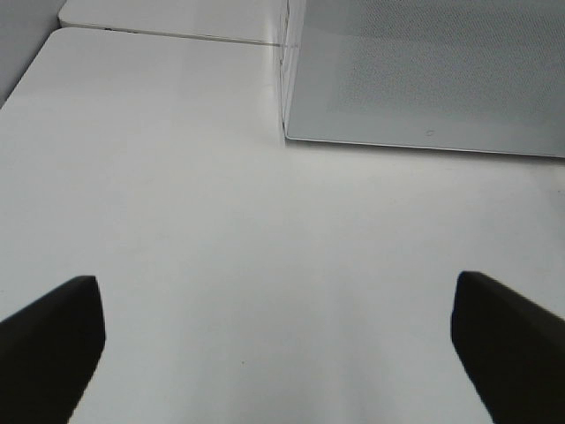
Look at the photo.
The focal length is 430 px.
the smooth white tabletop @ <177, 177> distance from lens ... 501 mm
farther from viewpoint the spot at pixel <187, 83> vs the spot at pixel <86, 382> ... The spot at pixel <187, 83>
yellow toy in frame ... N
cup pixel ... Cup not visible
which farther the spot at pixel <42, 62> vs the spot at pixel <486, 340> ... The spot at pixel <42, 62>
